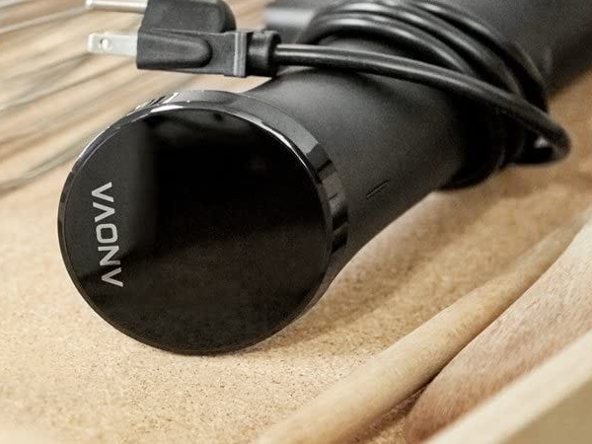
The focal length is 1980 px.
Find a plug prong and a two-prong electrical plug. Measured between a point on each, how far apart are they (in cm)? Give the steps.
Plug prong: pixel (116, 4), depth ≈ 52.3 cm
Two-prong electrical plug: pixel (185, 37), depth ≈ 51.5 cm
Gap in the image plane ≈ 2.1 cm
Depth gap = 52.3 − 51.5 = 0.8 cm
Straight-line distance = √(gap in the image plane² + depth gap²) = √(2.1² + 0.8²) = 2.2 cm
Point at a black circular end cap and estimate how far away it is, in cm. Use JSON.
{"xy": [201, 222], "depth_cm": 48.2}
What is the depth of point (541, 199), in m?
0.585
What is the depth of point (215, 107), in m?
0.478
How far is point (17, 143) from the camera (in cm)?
59.9
